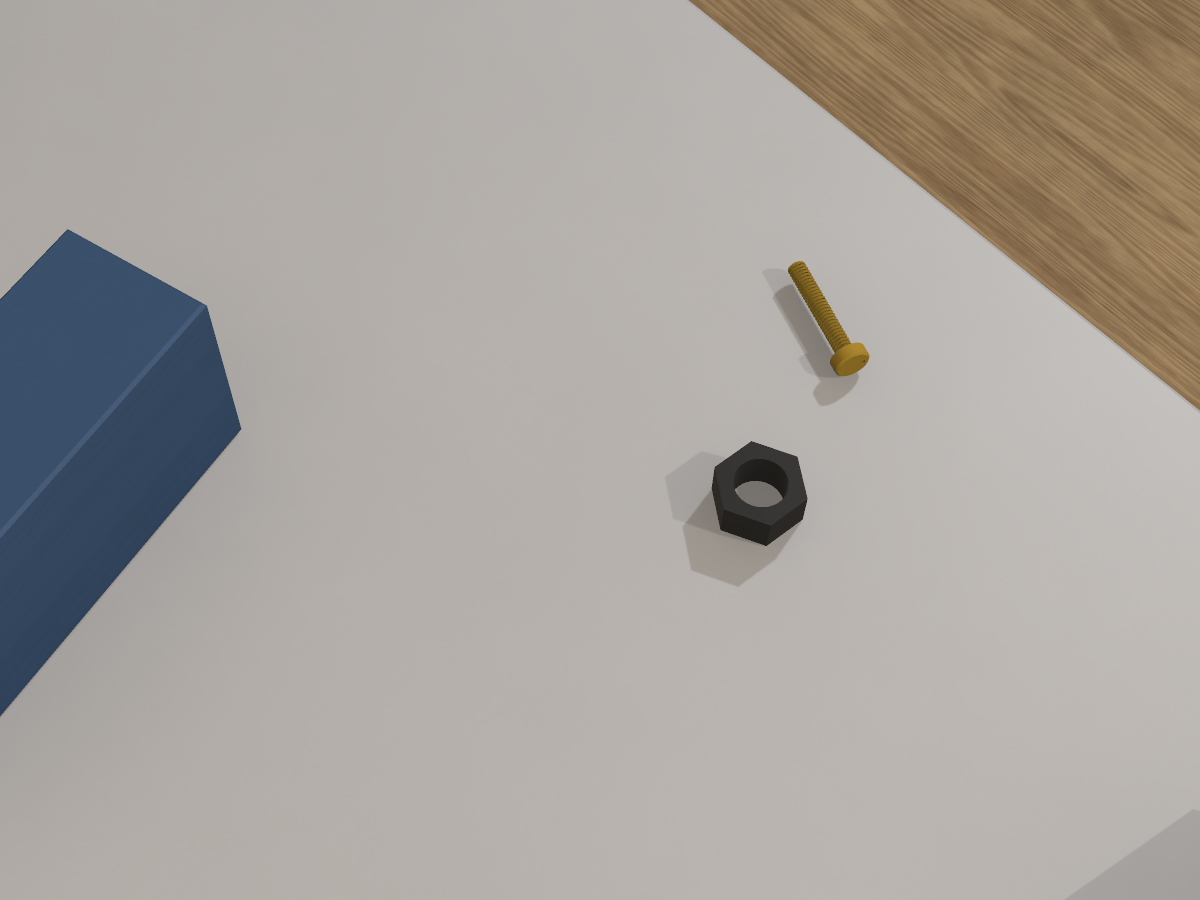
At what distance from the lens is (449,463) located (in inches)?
14.27

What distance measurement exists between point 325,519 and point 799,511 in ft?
0.295

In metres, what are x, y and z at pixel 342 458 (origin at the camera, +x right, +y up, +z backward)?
(-0.050, -0.002, -0.363)

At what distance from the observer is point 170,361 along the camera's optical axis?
12.86 inches

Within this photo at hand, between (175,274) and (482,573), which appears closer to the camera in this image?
(482,573)

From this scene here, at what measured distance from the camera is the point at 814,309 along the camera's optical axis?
37.7 cm

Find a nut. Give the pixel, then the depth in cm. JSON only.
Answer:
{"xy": [766, 471], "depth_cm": 35.8}

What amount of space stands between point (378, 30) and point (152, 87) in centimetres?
5.1

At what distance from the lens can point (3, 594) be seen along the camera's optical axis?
1.030 feet

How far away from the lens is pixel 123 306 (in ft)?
1.074

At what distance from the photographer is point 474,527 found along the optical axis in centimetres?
35.6

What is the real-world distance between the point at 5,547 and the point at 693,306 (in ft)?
0.480

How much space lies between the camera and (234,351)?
1.229 feet

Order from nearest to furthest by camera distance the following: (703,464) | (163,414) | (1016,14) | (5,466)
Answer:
(5,466), (163,414), (703,464), (1016,14)

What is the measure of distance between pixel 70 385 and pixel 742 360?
0.132 metres

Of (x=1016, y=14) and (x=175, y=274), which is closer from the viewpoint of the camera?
(x=175, y=274)

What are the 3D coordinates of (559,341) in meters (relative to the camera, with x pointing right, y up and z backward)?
(-0.008, 0.022, -0.378)

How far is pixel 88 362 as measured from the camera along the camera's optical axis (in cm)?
32.1
